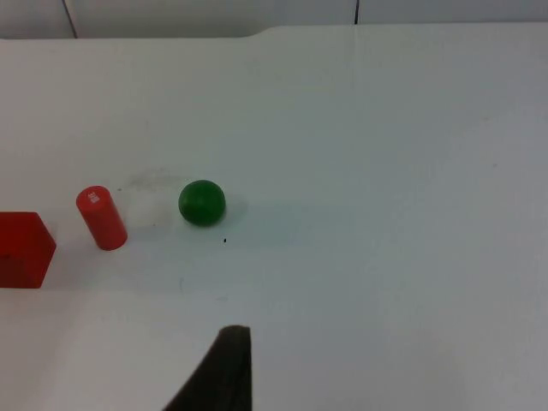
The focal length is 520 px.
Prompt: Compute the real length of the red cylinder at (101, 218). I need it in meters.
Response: 0.064 meters.

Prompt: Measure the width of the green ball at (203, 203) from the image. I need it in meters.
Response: Around 0.043 meters, I'd say.

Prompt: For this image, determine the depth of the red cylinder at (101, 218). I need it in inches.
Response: 17.7 inches or so.

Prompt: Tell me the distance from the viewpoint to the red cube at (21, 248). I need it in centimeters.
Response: The camera is 42.8 centimeters from the red cube at (21, 248).

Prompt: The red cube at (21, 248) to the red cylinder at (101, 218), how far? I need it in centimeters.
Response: I'd say 6.6 centimeters.

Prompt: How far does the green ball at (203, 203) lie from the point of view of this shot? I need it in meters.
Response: Around 0.475 meters.

